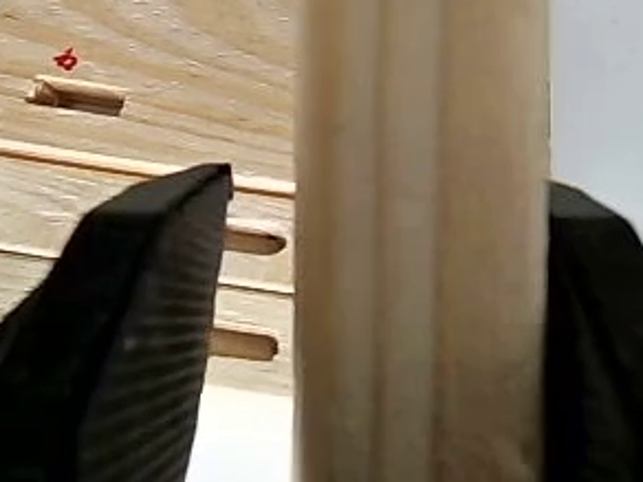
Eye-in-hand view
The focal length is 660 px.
Q1. farther from camera: the surface at [527, 410] or the surface at [131, 126]?
A1. surface at [131, 126]

Q2. What's the depth to the surface at [159, 260]? [cm] Just the number.
A2. 7.6

Q3. Find the depth of the surface at [443, 344]. [cm] Just the number.
A3. 6.5

Q4. Ranking the surface at [589, 302] and the surface at [97, 47] by distance from the camera, which comes out farther?
A4. surface at [97, 47]

Q5. Find the distance between the surface at [428, 458] and the camera. [cm] Just the number.
A5. 6.8

